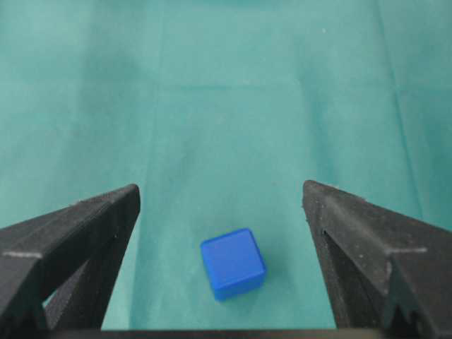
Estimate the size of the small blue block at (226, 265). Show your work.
Actual span ≈ 4.2 cm
Opposite edges: (207, 272), (260, 255)
Span in the image = √((260 − 207)² + (272 − 255)²) = 56 px
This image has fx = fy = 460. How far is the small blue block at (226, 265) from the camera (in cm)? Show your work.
Distance = focal length × actual span / span in the image = 460 × 4.2 / 56 = 34.5 cm
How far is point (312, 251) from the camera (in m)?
0.398
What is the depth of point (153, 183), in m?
0.420
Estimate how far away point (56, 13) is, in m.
0.515
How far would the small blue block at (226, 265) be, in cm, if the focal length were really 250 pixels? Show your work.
Distance = focal length × actual span / span in the image = 250 × 4.2 / 56 = 18.8 cm
